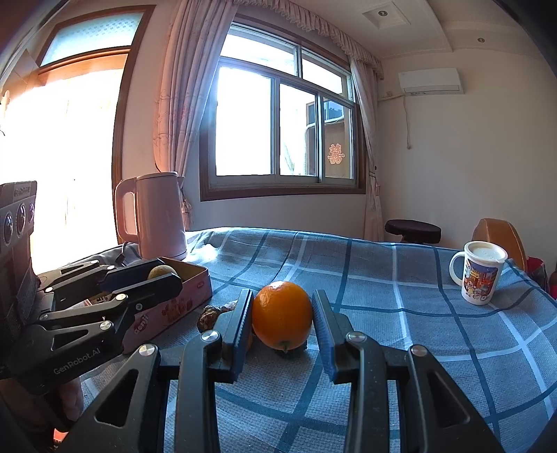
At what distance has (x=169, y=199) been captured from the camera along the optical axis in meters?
0.471

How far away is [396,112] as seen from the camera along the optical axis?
6.433ft

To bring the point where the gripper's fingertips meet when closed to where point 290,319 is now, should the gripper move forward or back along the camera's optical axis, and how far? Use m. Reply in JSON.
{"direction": "back", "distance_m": 0.029}

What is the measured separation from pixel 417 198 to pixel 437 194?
0.251 meters

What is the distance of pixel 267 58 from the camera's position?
1317 mm

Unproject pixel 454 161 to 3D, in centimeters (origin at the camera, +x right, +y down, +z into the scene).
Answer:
(183.8, -82.7, 159.4)

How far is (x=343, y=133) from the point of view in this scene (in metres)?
2.091

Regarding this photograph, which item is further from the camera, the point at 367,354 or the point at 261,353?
the point at 261,353

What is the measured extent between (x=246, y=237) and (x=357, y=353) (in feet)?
1.608

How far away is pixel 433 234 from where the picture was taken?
158.6cm

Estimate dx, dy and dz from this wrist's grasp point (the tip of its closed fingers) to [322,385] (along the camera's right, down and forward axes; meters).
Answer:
(0.039, 0.105, 0.042)

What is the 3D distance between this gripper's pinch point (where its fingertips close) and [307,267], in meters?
0.316

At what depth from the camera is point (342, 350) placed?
0.072 metres

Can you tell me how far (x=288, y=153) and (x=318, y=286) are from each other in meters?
1.534

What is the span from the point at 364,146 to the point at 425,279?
7.213 ft

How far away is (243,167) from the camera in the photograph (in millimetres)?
1458

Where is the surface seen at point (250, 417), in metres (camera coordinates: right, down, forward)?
(-0.026, 0.150, 0.133)

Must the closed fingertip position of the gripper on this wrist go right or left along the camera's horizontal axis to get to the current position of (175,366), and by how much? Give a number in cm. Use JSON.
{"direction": "left", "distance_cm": 4.0}

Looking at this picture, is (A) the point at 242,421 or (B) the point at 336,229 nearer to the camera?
(A) the point at 242,421

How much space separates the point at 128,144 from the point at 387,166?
2.564m

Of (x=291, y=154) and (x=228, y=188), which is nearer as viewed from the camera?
(x=228, y=188)

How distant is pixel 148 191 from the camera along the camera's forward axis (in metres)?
0.434

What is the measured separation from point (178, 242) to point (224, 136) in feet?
3.524

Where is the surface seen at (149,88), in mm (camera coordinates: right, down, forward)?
(-758, -872, 824)

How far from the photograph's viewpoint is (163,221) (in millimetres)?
469

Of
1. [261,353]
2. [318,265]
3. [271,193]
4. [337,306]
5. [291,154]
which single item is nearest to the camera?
[261,353]

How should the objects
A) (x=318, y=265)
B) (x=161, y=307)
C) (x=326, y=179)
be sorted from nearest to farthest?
1. (x=161, y=307)
2. (x=318, y=265)
3. (x=326, y=179)
